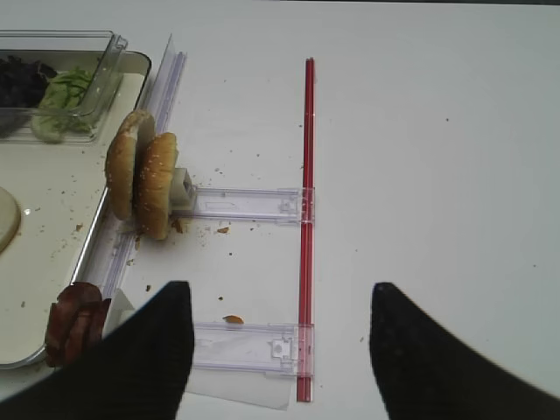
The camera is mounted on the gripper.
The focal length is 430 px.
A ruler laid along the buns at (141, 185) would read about 0.09 metres.
